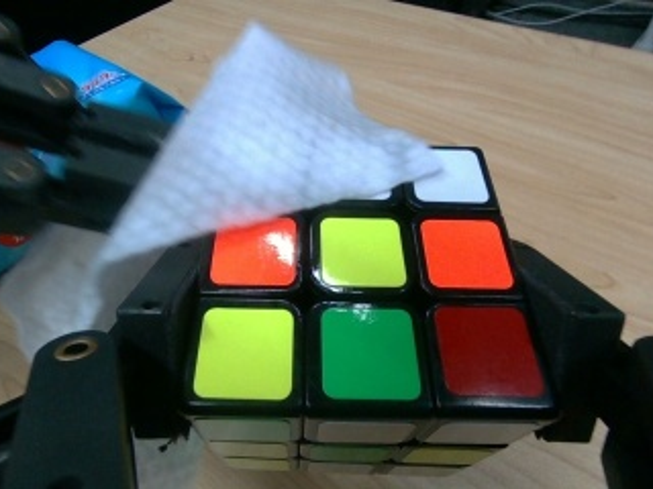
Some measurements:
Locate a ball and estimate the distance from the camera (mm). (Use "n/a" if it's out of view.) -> n/a
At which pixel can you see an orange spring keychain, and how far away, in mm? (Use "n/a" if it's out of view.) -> n/a
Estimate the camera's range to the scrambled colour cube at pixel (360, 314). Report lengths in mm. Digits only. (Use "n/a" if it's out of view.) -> 81
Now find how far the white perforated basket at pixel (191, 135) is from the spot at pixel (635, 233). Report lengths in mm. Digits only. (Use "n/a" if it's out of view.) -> n/a
